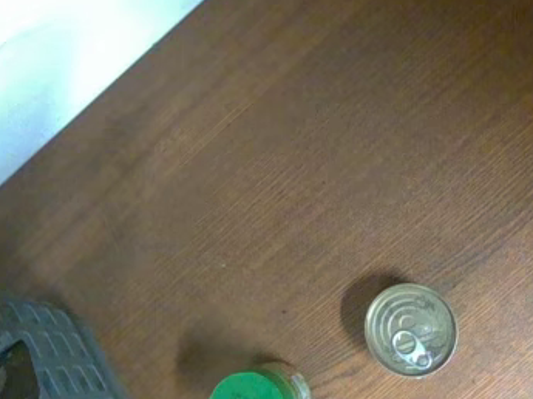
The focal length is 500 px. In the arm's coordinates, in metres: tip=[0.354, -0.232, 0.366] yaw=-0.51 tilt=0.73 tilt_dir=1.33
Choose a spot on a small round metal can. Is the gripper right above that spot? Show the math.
Small round metal can: pixel (411, 323)
Spot straight below the gripper: (394, 331)
Error right in the picture ≈ 0.014 m
Error up in the picture ≈ 0.006 m
Picture right, in the arm's axes = (cos(yaw), sin(yaw)) = (cos(-0.51), sin(-0.51)) = (0.873, -0.488)
Picture up, in the arm's axes = (-sin(yaw), cos(yaw)) = (0.488, 0.873)
Move = error right × picture right + error up × picture up = 0.014 × (0.873, -0.488) + 0.006 × (0.488, 0.873) = (0.015, -0.002) m
Target = tip + move = (0.354, -0.232) + (0.015, -0.002) = (0.369, -0.234) m
Distance to move = √(0.015² + (-0.002)²) = 0.015 m
Lined up (within 0.02 m)? 0.015 < 0.02, so yes
